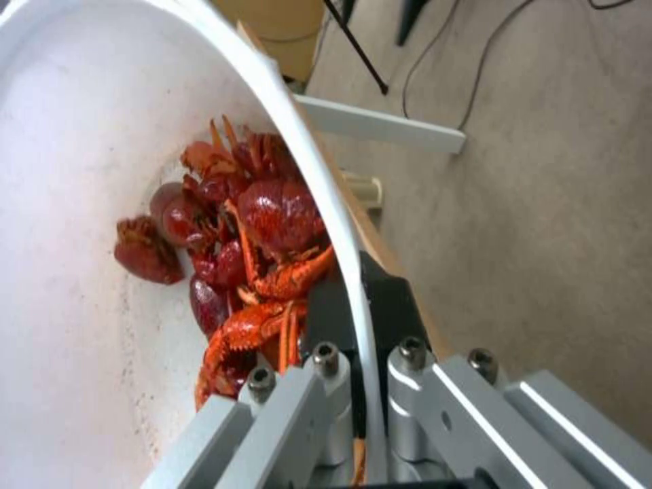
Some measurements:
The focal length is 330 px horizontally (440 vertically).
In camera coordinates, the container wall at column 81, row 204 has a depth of 7 inches.
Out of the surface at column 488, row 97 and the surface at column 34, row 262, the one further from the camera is the surface at column 488, row 97.
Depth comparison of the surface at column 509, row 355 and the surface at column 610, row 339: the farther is the surface at column 509, row 355.
